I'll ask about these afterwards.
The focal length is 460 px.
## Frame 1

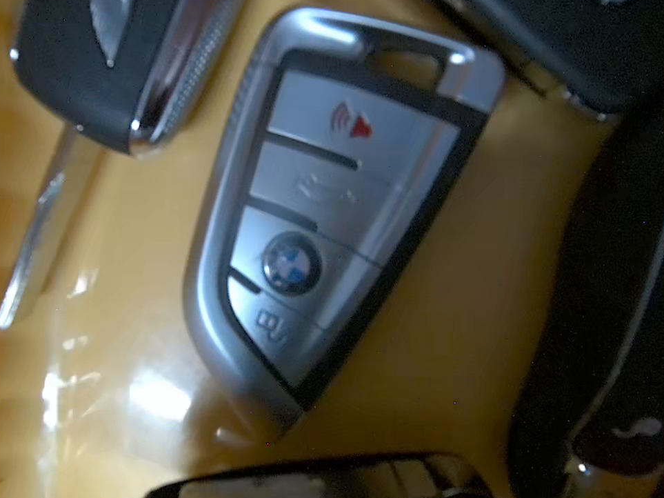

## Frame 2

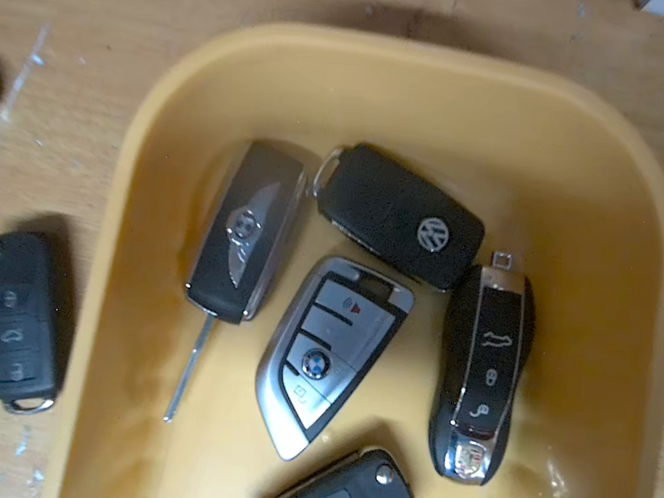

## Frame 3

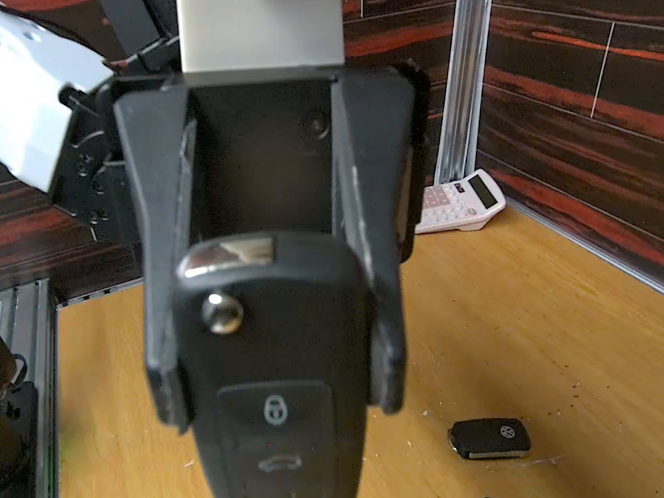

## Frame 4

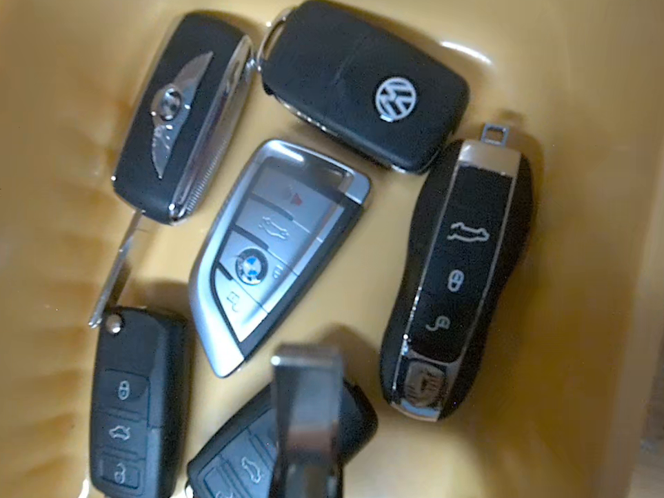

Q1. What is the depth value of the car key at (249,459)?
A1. around 141 mm

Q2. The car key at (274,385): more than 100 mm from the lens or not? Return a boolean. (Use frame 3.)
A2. false

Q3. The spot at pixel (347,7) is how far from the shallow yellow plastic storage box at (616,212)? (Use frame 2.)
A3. around 137 mm

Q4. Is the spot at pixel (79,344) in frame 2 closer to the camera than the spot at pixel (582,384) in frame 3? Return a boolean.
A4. true

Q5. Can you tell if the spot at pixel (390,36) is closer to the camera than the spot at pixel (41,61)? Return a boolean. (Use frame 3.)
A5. false

